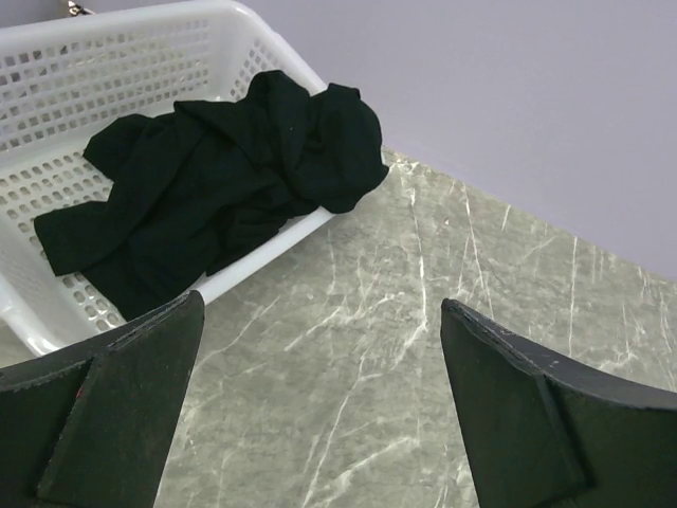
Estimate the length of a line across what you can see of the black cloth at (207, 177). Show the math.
True size ≈ 30.9 cm
Edges: (48, 257), (361, 101)
Size in pixels = √((361 - 48)² + (257 - 101)²) = 350 px
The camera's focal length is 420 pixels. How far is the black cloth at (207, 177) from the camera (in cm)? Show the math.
Depth = focal length · true size / size in pixels = 420 · 30.9 / 350 = 37.1 cm
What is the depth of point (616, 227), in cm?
69.6
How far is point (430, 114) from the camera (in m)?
0.57
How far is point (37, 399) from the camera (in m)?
0.07
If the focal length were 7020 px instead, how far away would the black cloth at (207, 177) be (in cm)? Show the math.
Depth = focal length · true size / size in pixels = 7020 · 30.9 / 350 = 619.8 cm
